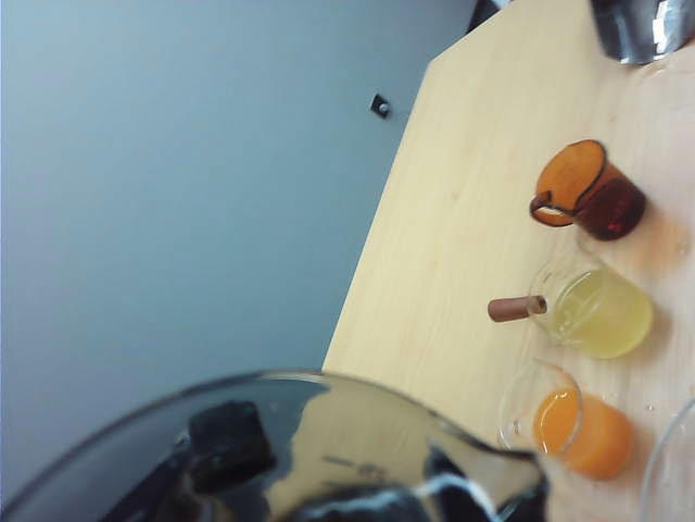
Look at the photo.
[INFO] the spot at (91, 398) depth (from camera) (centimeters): 142
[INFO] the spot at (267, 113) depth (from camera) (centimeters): 183
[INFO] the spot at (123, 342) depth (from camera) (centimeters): 148
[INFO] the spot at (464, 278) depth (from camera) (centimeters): 51
